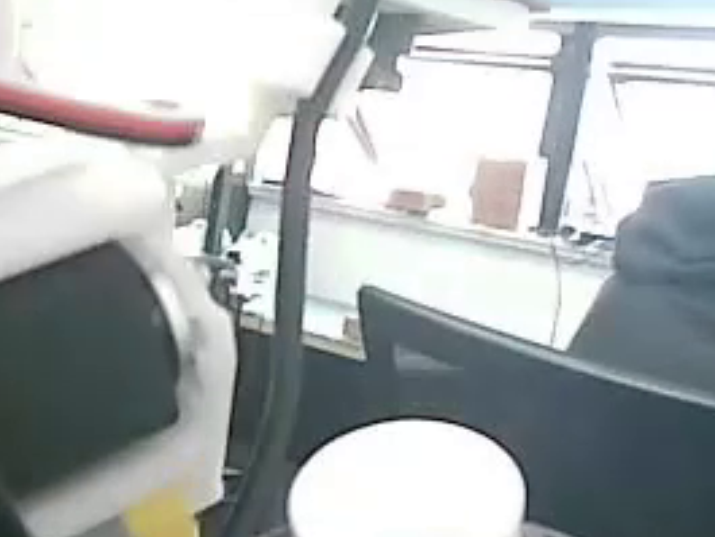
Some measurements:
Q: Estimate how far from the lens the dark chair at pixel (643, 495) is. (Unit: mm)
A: 739
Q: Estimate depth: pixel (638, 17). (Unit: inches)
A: 106.3
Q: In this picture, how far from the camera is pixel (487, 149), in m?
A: 2.923
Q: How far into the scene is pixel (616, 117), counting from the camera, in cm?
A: 273.1
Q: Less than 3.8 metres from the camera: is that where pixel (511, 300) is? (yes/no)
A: yes
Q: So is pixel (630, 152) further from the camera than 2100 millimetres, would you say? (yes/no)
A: yes
